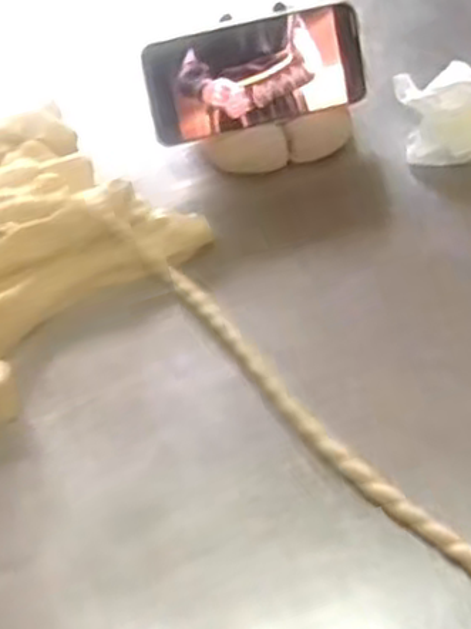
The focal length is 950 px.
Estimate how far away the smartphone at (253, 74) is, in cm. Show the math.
Edges: (147, 96), (361, 46)
True span parallel to the image plane ≈ 15.1 cm
Span in pixels = sqrt((361 - 147)^2 + (96 - 46)^2) = 220 px
Distance from the camera = focal length * true span / span in pixels = 950 * 15.1 / 220 = 65.2 cm
